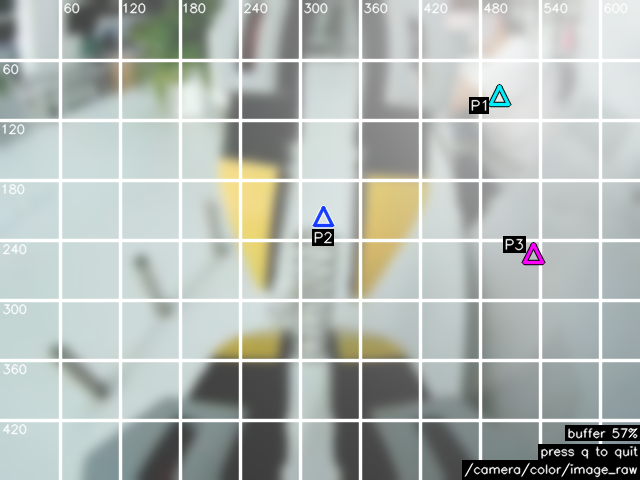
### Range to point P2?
13.2in

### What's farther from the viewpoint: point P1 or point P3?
Point P1

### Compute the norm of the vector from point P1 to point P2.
25.9in

